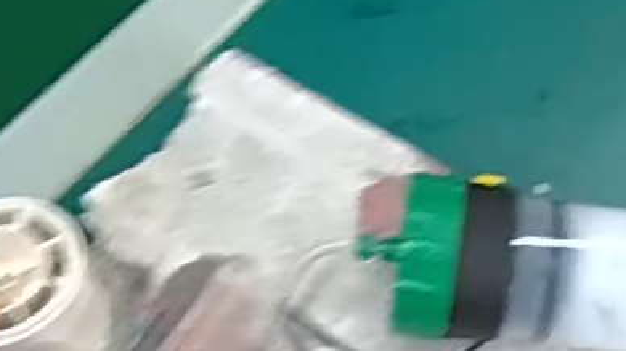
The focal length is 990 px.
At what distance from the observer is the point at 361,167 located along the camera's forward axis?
1.368ft

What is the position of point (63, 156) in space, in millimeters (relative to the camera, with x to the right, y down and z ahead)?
(-104, -8, 435)

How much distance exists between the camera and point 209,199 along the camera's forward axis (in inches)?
16.40

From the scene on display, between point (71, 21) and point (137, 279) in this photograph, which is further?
point (71, 21)

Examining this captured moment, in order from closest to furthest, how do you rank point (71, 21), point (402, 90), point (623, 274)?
point (623, 274) → point (402, 90) → point (71, 21)

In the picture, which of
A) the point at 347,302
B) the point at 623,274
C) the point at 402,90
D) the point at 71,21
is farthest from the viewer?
the point at 71,21

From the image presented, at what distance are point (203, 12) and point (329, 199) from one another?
0.386ft

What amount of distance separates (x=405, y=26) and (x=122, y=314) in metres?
0.191

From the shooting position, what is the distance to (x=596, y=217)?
35.4 centimetres

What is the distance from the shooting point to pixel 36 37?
1.882 ft

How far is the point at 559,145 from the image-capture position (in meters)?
0.431

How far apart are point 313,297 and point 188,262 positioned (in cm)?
5.3

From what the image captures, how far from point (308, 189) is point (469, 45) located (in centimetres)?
11.4

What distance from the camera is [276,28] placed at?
0.472m

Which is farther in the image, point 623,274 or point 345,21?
point 345,21

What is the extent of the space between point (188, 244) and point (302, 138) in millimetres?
64

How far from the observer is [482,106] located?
44.9cm

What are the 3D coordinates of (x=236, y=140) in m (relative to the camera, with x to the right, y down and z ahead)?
(-0.031, -0.015, 0.421)

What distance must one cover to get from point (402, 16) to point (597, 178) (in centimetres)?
12.6

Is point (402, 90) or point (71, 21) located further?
point (71, 21)

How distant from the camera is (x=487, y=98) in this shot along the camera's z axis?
0.451m

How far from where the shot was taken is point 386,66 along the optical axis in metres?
0.467

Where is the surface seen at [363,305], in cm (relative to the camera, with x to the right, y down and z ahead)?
(2.0, 5.2, 39.5)
